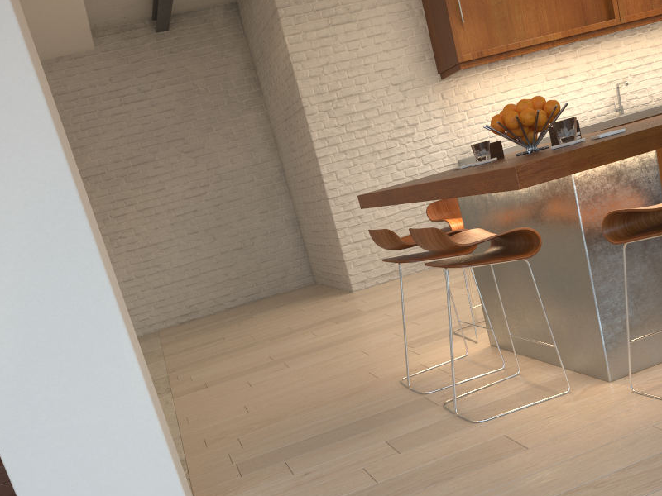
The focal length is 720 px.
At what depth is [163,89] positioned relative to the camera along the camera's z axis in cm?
786

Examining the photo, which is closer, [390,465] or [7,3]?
[7,3]

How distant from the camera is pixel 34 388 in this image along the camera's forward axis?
2072 millimetres

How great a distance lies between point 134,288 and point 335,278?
2.19 meters

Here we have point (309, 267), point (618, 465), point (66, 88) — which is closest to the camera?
point (618, 465)

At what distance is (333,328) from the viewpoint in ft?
17.5

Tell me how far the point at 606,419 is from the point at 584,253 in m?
0.64

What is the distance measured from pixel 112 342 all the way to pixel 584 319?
1780mm

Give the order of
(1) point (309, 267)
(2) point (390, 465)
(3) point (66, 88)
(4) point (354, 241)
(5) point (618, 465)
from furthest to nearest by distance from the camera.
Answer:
(1) point (309, 267), (3) point (66, 88), (4) point (354, 241), (2) point (390, 465), (5) point (618, 465)

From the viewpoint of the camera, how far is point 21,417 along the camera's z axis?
206 cm

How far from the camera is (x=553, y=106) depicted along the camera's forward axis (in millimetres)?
3091

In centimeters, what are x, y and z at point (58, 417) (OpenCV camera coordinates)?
(-80, 49, 209)

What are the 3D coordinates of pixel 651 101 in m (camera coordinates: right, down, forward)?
(3.28, -1.48, 7.56)

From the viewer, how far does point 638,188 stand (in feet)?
9.02

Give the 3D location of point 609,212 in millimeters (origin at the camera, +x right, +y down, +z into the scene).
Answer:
(1045, -134, 2719)

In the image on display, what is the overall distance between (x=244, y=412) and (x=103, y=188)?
465 centimetres

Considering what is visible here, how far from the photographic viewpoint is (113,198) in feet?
25.4

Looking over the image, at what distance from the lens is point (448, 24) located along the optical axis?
6536 millimetres

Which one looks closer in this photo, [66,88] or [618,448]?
[618,448]

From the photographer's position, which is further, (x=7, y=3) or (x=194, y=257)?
(x=194, y=257)

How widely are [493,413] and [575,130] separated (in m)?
1.12

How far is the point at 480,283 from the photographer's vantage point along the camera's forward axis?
366cm

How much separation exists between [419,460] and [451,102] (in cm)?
504
